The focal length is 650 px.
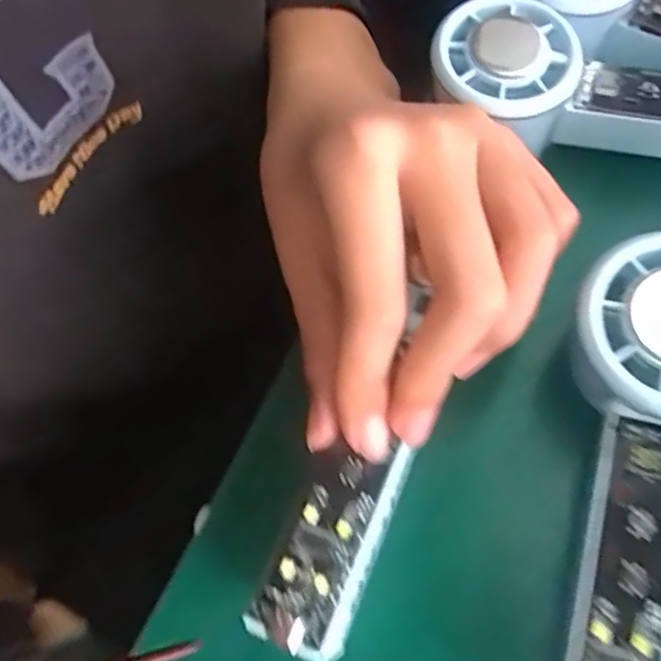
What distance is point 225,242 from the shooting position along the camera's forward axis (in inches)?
12.63

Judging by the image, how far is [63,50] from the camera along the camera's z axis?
0.813 feet

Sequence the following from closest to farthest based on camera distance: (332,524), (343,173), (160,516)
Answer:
(343,173), (332,524), (160,516)

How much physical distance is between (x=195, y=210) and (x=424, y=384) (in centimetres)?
17.0

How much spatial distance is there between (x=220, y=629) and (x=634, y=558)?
142mm

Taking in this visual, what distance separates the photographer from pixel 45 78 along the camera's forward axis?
0.250 metres

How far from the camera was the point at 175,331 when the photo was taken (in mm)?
321

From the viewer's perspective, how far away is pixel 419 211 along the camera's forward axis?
0.616 feet

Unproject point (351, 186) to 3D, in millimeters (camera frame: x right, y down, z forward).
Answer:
(6, -42, 183)

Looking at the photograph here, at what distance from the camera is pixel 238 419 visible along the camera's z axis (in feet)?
1.067

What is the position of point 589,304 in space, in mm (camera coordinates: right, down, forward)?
(80, -8, 192)

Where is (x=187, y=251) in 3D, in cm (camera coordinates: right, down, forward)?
(-6.6, -3.9, 31.8)

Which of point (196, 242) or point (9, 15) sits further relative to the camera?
point (196, 242)

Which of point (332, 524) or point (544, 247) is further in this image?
point (332, 524)

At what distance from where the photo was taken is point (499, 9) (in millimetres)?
238

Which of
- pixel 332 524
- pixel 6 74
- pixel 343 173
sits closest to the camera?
pixel 343 173

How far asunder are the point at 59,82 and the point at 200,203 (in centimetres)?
8.1

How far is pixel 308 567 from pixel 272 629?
0.058 ft

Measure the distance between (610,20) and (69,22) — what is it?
0.706 ft

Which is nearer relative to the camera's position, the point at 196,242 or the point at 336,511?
the point at 336,511

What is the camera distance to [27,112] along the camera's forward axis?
25.2 cm

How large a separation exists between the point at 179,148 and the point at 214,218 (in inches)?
1.43

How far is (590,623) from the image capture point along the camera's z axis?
7.43 inches
